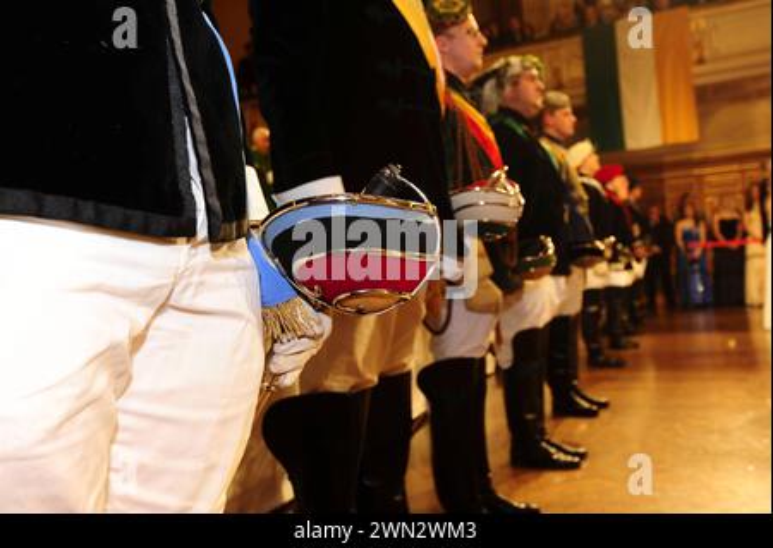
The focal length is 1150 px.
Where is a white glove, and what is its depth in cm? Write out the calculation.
Position in the image: (296, 353)
Edge pixels: (272, 383), (328, 316)
Size in the image = √((328 − 272)² + (383 − 316)²) = 87 px
Actual size ≈ 17.7 cm
Distance from the camera = focal length × actual size ÷ size in the image = 1150 × 17.7 ÷ 87 = 234.0 cm
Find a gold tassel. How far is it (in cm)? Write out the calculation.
Position in the image: (289, 322)
Edge pixels: (263, 325), (315, 318)
Size in the image = √((315 − 263)² + (325 − 318)²) = 52 px
Actual size ≈ 10.2 cm
Distance from the camera = focal length × actual size ÷ size in the image = 1150 × 10.2 ÷ 52 = 225.6 cm
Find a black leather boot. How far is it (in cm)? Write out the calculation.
Position in the image: (481, 454)
Edge pixels: (476, 361), (502, 512)
Size in the image = √((502 − 476)² + (512 − 361)²) = 153 px
Actual size ≈ 50.5 cm
Distance from the camera = focal length × actual size ÷ size in the image = 1150 × 50.5 ÷ 153 = 379.6 cm
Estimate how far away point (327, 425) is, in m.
2.897
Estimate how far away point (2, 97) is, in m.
1.876
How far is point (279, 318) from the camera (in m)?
2.260
